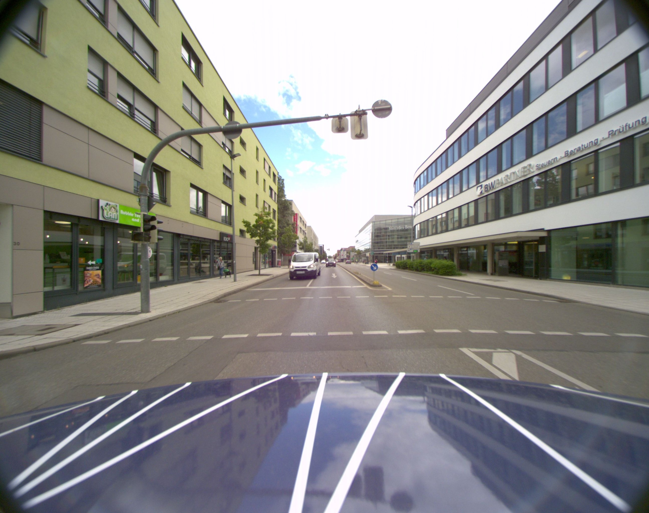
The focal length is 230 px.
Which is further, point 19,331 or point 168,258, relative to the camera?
point 168,258

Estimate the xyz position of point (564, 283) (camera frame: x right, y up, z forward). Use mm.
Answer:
(13755, -1395, 13141)

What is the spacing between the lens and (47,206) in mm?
7049

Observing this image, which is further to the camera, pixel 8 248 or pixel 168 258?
pixel 168 258

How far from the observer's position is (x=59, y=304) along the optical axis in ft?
24.8

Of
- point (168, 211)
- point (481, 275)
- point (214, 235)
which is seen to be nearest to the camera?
point (168, 211)

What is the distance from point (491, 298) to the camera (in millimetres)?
9067

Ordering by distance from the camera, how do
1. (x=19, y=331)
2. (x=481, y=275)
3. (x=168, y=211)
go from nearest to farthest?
1. (x=19, y=331)
2. (x=168, y=211)
3. (x=481, y=275)

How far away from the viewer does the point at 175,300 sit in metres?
9.29

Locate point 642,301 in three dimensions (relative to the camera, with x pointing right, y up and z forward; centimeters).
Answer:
(1141, -151, 820)

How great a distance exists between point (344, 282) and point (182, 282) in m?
9.89

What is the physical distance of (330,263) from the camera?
135ft

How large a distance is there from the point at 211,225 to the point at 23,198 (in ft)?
33.7

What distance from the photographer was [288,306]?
7.85 metres

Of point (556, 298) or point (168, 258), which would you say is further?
point (168, 258)

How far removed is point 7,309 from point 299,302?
812 cm

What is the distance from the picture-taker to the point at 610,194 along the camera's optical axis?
10917 millimetres

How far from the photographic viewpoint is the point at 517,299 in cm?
889

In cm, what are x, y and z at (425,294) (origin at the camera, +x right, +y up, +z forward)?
(414, -148, 943)

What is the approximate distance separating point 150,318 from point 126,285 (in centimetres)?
491

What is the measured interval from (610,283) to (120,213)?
22.7 m

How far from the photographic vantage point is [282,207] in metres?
49.6

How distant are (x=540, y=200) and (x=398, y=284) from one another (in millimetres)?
13773
